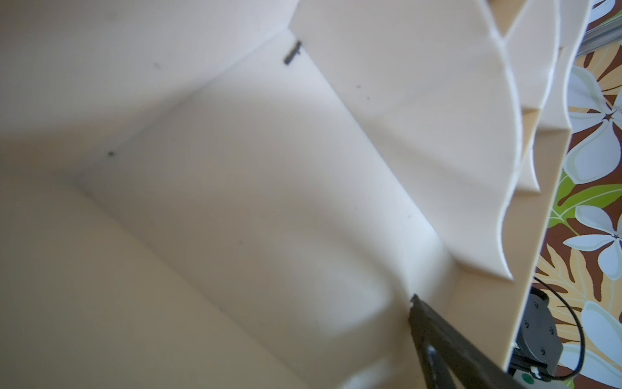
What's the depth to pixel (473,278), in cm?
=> Around 11.2 centimetres.
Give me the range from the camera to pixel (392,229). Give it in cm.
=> 9.8 centimetres.
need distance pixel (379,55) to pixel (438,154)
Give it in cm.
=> It's about 3.8 centimetres.
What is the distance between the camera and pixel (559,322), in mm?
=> It's roughly 521 millimetres from the lens.
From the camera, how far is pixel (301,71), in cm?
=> Depth: 8.1 centimetres.
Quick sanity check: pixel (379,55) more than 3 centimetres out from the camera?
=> Yes.
